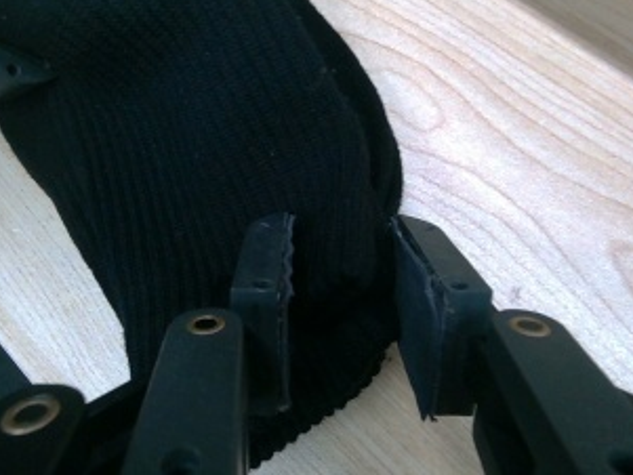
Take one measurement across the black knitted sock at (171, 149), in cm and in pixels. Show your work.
Physical span ~ 8.4 cm
Edge pixels: (64, 219), (339, 40)
Apparent span = sqrt((339 - 64)**2 + (219 - 40)**2) = 328 px
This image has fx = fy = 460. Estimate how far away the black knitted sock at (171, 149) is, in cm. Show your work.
Depth = focal length * physical span / apparent span = 460 * 8.4 / 328 = 11.8 cm
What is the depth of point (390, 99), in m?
0.128
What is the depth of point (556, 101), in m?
0.120
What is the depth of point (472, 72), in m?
0.125
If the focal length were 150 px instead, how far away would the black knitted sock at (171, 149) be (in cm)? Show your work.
Depth = focal length * physical span / apparent span = 150 * 8.4 / 328 = 3.8 cm
